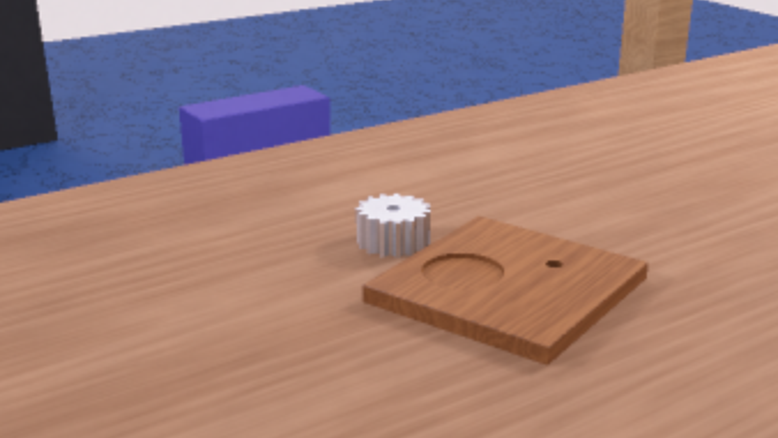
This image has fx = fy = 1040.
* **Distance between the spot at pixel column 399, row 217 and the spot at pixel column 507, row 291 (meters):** 0.09
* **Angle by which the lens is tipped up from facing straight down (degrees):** 67
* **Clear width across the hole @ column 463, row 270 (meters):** 0.04
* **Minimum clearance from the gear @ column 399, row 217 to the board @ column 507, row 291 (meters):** 0.01
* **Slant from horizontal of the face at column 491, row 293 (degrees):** 6
